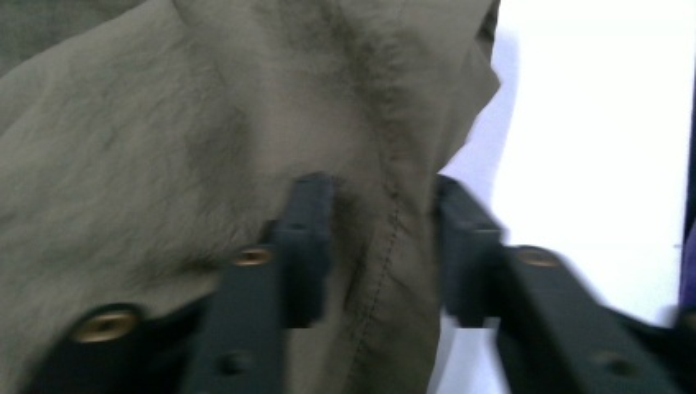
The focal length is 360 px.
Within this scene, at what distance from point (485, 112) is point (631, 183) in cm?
5.5

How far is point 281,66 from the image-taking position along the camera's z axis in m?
0.121

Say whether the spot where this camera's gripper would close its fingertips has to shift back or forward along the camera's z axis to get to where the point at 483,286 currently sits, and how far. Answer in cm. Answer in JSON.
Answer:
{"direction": "back", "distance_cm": 3.5}

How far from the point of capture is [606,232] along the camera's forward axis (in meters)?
0.116

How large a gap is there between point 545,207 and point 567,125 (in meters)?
0.035

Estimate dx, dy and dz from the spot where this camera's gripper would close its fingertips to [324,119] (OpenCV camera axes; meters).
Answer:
(-0.018, -0.027, 0.003)

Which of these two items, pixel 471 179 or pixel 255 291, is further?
pixel 471 179

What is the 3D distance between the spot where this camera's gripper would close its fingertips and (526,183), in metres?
0.053

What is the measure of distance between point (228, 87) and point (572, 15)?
5.64 inches

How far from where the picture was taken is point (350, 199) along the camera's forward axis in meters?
0.105

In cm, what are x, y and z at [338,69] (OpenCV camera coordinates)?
(-0.3, -4.3, 12.1)

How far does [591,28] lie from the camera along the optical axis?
146 millimetres

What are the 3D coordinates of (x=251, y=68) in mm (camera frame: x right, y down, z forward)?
(-33, -44, 122)

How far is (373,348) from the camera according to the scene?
0.094m

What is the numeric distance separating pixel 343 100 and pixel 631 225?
0.339ft

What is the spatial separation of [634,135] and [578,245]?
5.0cm

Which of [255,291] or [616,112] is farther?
[616,112]

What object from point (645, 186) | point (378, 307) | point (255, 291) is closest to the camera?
point (255, 291)

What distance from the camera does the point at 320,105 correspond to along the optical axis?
117 mm

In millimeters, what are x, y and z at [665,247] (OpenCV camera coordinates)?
(102, 16, 114)

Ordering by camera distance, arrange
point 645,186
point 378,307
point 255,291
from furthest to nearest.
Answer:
1. point 645,186
2. point 378,307
3. point 255,291

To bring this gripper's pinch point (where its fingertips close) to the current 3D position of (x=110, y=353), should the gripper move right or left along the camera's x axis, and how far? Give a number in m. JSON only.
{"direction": "left", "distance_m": 0.045}

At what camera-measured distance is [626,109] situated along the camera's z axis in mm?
132

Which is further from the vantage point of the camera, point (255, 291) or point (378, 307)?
point (378, 307)

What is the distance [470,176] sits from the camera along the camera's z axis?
118 mm

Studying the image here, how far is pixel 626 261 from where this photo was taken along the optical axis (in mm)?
112
